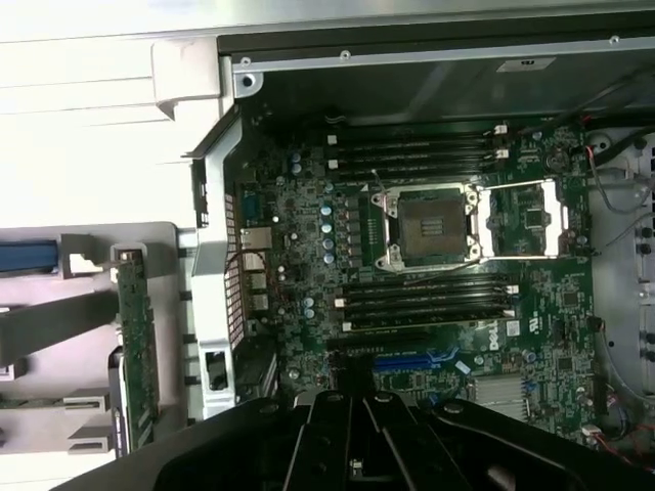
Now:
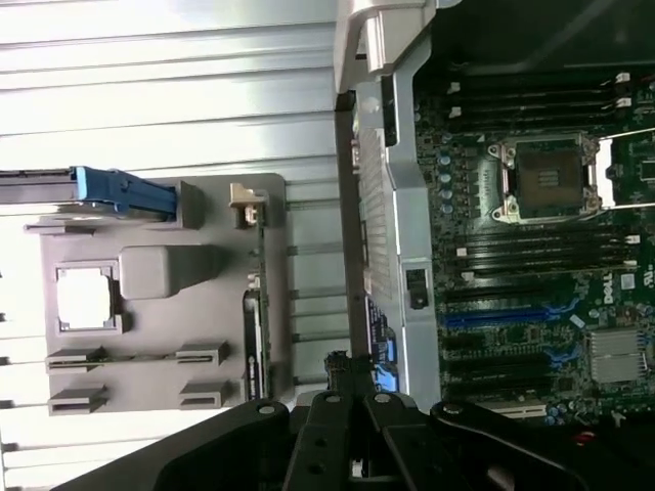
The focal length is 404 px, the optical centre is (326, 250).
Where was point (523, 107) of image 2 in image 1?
[406, 157]
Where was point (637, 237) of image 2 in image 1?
[515, 287]
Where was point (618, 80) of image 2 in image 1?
[496, 131]
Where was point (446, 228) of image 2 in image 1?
[330, 277]
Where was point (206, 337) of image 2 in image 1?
[99, 381]
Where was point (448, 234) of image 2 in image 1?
[332, 283]
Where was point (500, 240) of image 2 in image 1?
[384, 289]
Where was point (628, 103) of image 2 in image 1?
[506, 155]
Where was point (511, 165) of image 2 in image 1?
[393, 214]
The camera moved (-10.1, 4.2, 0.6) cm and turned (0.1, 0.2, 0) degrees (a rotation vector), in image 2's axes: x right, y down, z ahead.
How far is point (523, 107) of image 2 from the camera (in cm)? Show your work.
In image 1: (406, 157)
Lens distortion: small
With the camera's turn undone = (406, 157) rotated by (-0.1, -0.2, 0) degrees = (405, 158)
Shift in x = 405 - 523 = -118 px
Pixels from centre = 405 - 326 = 79 px
Depth = (focal length * move right - pixels from centre * move ahead) / shift = (404 * (-10.1) - 79 * 0.6) / (-118) = (-4080.4 - 47.4) / (-118) = -4127.8 / (-118) = 35.0 cm
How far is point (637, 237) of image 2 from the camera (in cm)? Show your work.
In image 1: (515, 287)
Lens distortion: small
With the camera's turn undone = (515, 287) rotated by (-0.1, -0.2, 0) degrees = (513, 288)
Shift in x = 513 - 637 = -124 px
Pixels from centre = 513 - 326 = 187 px
Depth = (focal length * move right - pixels from centre * move ahead) / shift = (404 * (-10.1) - 187 * 0.6) / (-124) = (-4080.4 - 112.2) / (-124) = -4192.6 / (-124) = 33.8 cm
